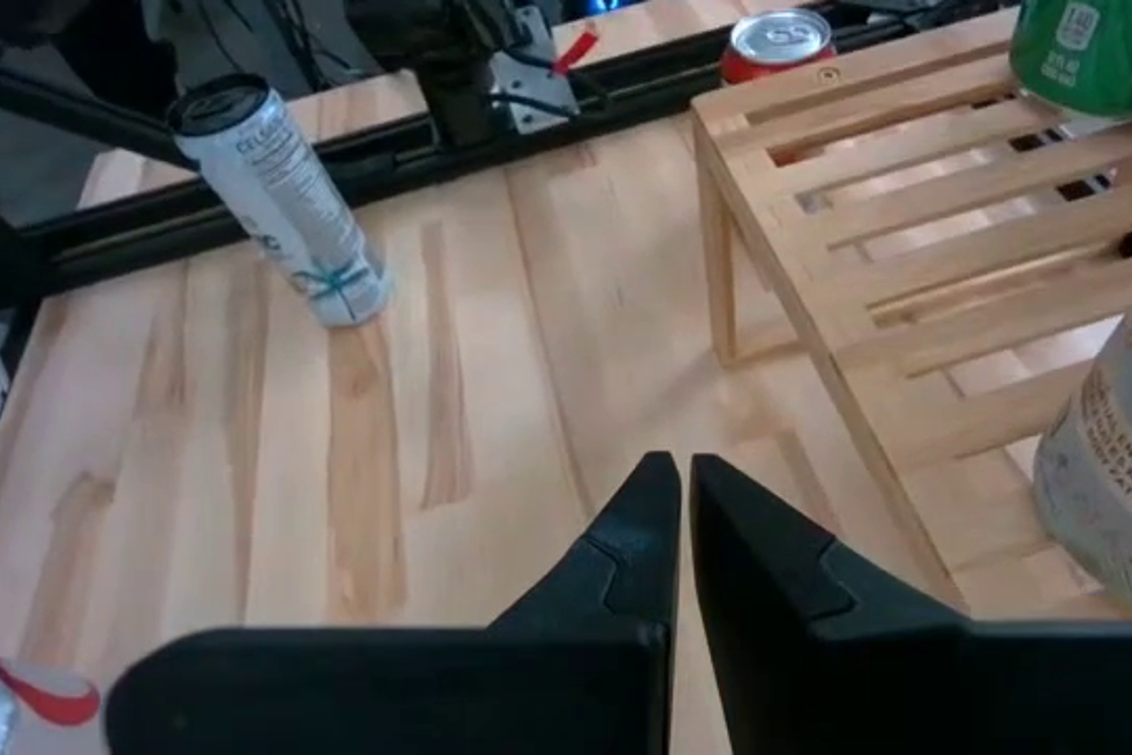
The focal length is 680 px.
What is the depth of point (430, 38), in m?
0.450
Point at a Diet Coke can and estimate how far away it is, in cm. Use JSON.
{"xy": [32, 705], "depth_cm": 23.7}
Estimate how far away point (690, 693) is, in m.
0.303
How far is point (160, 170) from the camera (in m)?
0.601
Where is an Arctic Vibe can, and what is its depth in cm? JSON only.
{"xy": [237, 133], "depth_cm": 34.0}
